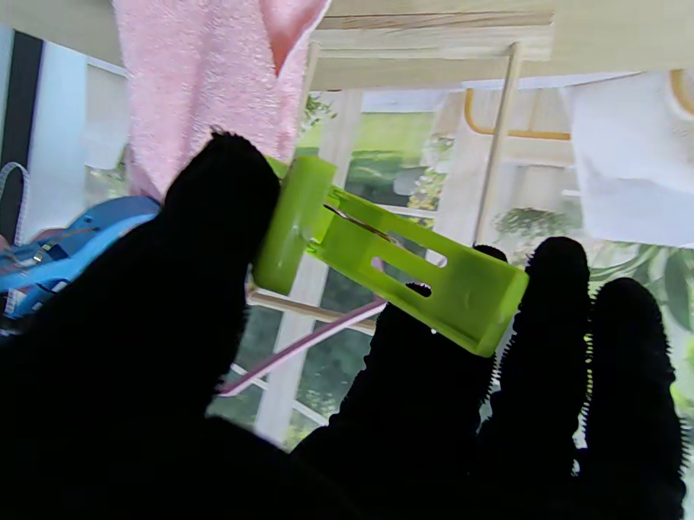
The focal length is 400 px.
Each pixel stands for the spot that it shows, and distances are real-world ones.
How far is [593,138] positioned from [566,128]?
0.04 metres

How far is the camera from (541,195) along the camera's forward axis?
0.56 metres

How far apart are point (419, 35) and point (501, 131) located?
14.8 centimetres

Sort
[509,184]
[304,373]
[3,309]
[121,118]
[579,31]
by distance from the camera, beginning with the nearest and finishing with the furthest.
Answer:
[3,309] → [579,31] → [509,184] → [304,373] → [121,118]

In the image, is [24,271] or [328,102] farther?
[328,102]

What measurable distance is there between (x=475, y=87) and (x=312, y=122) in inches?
13.77

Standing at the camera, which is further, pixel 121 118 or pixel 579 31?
pixel 121 118

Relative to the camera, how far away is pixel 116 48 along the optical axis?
785 mm

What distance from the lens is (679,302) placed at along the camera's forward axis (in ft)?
1.52

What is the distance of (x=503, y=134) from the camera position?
42.8cm

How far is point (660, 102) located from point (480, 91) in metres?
0.25

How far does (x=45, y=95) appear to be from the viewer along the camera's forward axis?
1.01 meters

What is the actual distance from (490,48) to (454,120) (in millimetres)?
204

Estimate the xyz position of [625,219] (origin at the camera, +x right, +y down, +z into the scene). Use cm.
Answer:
(37.4, -5.4, 50.5)

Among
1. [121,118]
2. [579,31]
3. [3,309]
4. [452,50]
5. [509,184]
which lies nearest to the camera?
[3,309]

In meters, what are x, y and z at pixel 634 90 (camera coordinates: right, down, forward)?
(0.385, -0.227, 0.503)

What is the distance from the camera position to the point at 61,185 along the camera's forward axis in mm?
1074

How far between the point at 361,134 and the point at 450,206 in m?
0.24

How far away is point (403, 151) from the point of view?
0.70 metres

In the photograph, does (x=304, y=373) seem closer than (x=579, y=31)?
No

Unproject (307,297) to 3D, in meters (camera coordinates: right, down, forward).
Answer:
(-0.077, 0.075, 0.803)

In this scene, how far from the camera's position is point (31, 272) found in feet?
0.92

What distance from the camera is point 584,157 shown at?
0.54 metres
